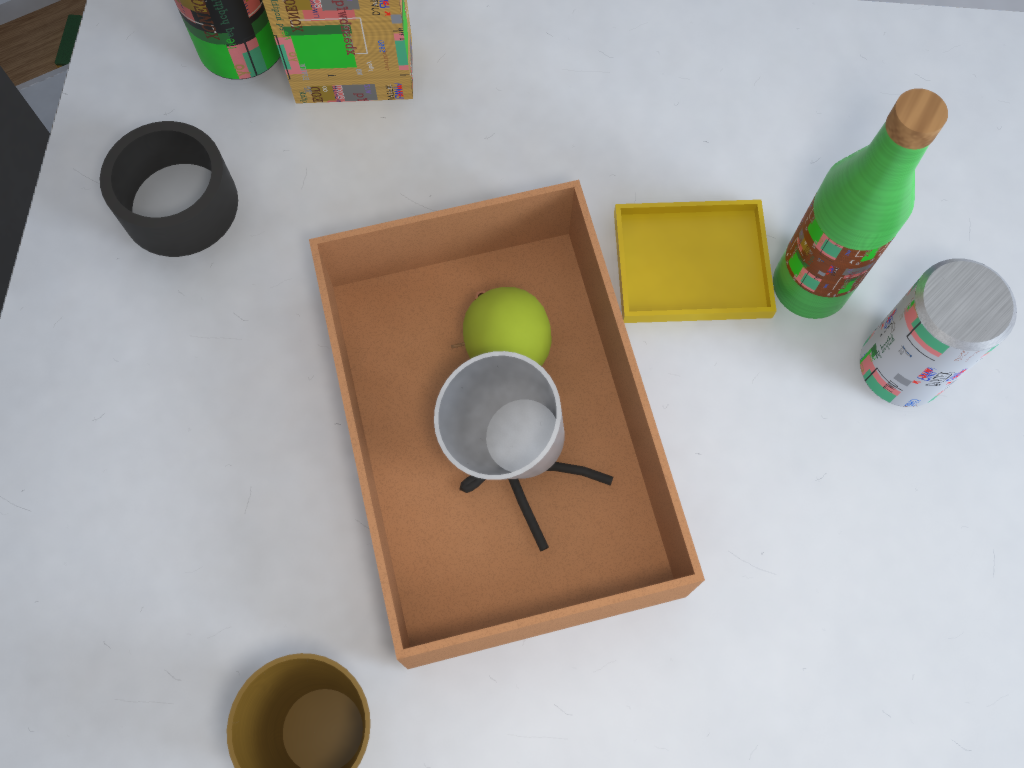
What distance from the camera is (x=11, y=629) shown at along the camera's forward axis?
2.366ft

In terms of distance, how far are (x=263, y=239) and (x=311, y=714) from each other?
365 millimetres

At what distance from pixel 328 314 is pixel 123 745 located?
1.051ft

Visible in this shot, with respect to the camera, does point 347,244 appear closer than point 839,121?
Yes

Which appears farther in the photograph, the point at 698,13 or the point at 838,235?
the point at 698,13

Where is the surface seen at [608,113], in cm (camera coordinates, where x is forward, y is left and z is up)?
(86.5, -8.0, 22.5)

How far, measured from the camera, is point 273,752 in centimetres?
66.8

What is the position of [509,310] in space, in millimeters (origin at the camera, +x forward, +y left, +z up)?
(727, 2, 51)

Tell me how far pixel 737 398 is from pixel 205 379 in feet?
1.316

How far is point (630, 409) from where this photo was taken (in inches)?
29.25

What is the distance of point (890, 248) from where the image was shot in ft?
2.703

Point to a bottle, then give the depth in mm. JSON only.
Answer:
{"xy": [858, 210], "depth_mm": 663}

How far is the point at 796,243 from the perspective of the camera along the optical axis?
747mm

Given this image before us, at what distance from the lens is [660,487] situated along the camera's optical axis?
2.308ft

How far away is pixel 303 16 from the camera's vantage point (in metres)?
0.767

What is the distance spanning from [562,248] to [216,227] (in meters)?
0.271

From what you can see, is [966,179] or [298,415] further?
[966,179]

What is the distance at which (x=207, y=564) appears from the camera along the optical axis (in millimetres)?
737
